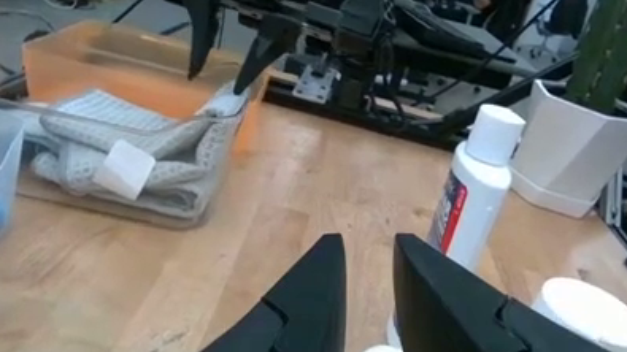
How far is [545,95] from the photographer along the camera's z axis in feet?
2.033

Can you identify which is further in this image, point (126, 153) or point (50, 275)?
point (126, 153)

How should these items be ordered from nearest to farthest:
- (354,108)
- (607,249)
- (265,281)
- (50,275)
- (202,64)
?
(50,275) → (265,281) → (202,64) → (607,249) → (354,108)

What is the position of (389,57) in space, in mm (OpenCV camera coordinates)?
(111, -173, 745)

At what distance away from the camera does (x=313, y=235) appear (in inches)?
18.43

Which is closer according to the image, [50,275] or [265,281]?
[50,275]

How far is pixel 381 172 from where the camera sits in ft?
2.069

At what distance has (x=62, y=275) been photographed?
1.155 ft

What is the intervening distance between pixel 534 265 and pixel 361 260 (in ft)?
0.627

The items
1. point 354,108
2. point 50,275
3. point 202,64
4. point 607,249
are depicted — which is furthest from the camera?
point 354,108

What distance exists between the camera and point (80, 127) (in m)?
0.402

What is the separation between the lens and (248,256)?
0.419 meters

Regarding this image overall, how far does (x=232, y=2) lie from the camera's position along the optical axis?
477 millimetres

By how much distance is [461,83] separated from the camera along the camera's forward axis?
1.201 m

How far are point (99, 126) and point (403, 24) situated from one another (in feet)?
3.027

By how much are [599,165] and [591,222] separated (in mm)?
78

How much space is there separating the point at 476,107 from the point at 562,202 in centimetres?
18.0

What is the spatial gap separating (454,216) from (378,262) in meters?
0.165

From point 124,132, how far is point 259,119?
284 millimetres

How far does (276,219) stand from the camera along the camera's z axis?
1.569ft

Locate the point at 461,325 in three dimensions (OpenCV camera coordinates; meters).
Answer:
(0.019, 0.020, 0.068)

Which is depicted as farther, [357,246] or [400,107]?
[400,107]

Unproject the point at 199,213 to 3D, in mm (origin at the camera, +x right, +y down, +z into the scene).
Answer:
(-96, 31, 433)
